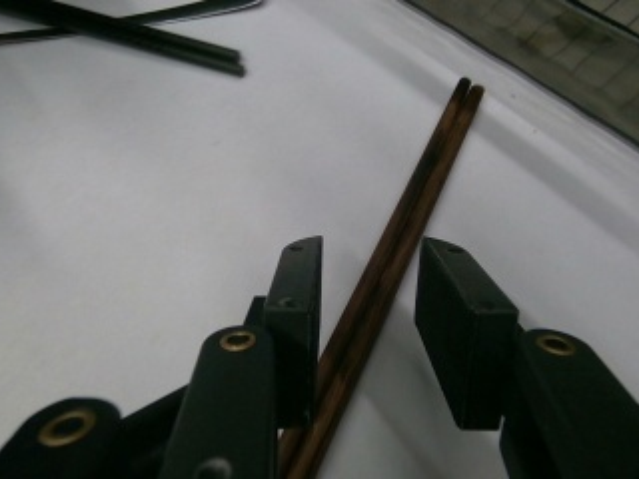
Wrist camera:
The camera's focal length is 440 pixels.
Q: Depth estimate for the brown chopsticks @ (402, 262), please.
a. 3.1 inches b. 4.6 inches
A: b. 4.6 inches
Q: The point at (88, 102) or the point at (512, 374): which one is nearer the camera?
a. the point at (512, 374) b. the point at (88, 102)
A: a. the point at (512, 374)
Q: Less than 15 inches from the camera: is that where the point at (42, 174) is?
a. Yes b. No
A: a. Yes
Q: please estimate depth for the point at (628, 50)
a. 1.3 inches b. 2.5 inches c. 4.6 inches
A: c. 4.6 inches
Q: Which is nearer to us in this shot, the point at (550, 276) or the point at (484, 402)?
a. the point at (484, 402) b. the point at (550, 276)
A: a. the point at (484, 402)
